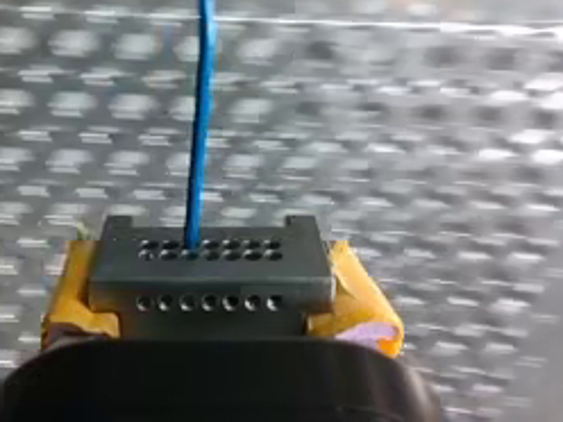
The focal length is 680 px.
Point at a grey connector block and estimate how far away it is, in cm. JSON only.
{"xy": [239, 289], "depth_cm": 11.2}
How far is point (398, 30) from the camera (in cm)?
21.9
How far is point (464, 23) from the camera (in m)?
0.219
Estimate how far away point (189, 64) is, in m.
0.221
